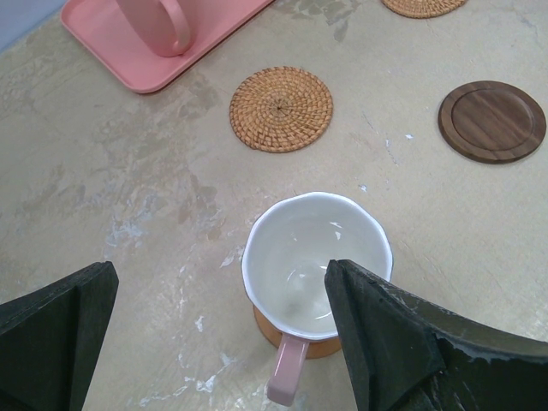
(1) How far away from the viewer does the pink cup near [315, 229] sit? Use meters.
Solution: 0.231 m
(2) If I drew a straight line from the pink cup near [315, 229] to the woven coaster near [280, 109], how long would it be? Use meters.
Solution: 0.192 m
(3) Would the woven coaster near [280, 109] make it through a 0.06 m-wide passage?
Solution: no
